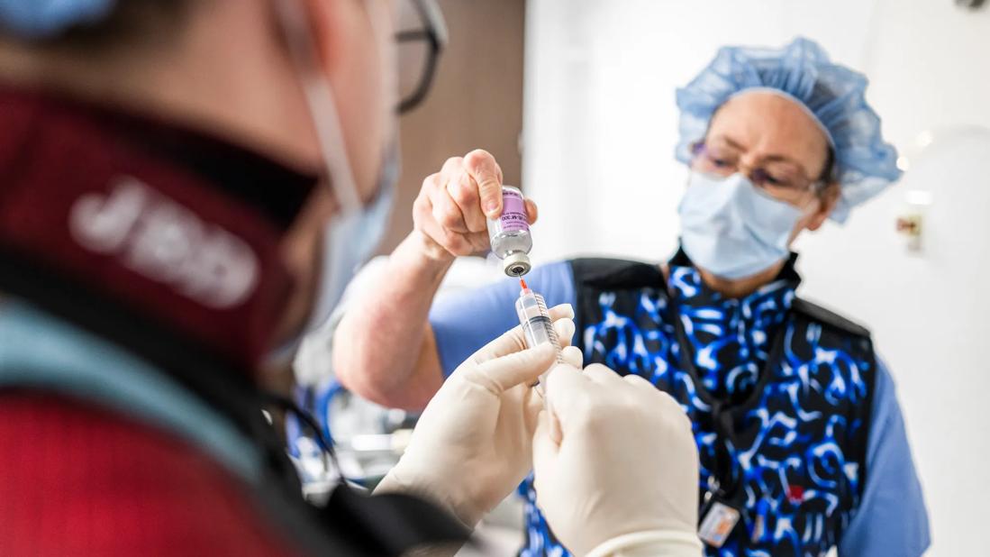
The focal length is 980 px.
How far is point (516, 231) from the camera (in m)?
0.72
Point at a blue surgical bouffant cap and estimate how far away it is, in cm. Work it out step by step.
Location: (812, 95)
Endpoints: (706, 68), (896, 155)
Apparent span = √((896 - 706)² + (155 - 68)²) = 209 px
Actual span ≈ 21.7 cm
Distance = focal length × actual span / apparent span = 980 × 21.7 / 209 = 101.8 cm
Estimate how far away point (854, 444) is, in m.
0.92
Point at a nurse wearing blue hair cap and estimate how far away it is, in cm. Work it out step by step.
Location: (705, 316)
Endpoints: (418, 202), (893, 390)
Apparent span = √((893 - 418)² + (390 - 202)²) = 511 px
Actual span ≈ 47.5 cm
Distance = focal length × actual span / apparent span = 980 × 47.5 / 511 = 91.1 cm
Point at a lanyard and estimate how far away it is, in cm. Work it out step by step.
Location: (721, 407)
Endpoints: (673, 292), (739, 505)
Apparent span = √((739 - 673)² + (505 - 292)²) = 223 px
Actual span ≈ 19.3 cm
Distance = focal length × actual span / apparent span = 980 × 19.3 / 223 = 84.8 cm
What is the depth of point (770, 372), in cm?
89.7
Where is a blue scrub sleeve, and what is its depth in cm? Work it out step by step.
Location: (888, 488)
Endpoints: (886, 369), (888, 555)
Apparent span = √((888 - 886)² + (555 - 369)²) = 186 px
Actual span ≈ 17.7 cm
Distance = focal length × actual span / apparent span = 980 × 17.7 / 186 = 93.3 cm
